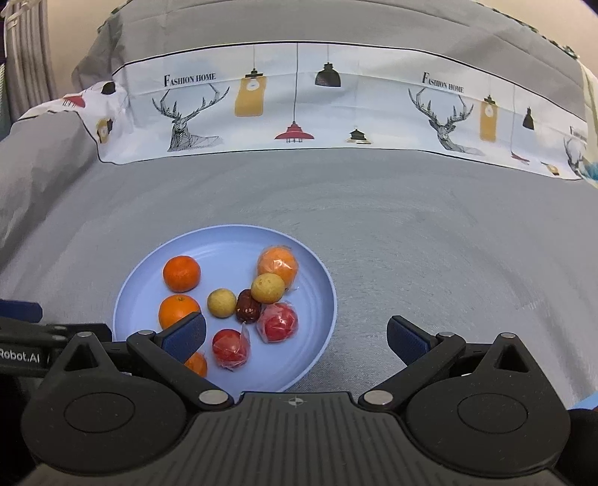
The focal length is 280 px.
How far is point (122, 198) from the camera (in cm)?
38.8
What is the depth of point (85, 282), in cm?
25.8
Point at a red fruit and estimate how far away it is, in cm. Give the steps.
Location: (279, 323)
Edge pixels: (258, 331), (295, 313)
Size in the image = sqrt((295 - 258)^2 + (331 - 313)^2) = 41 px
True size: about 3.3 cm
Depth = focal length * true size / size in the image = 280 * 3.3 / 41 = 22.5 cm
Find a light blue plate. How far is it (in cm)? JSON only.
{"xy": [227, 252], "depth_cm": 29.5}
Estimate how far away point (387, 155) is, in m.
0.497
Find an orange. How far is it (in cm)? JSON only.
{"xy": [181, 272], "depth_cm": 24.7}
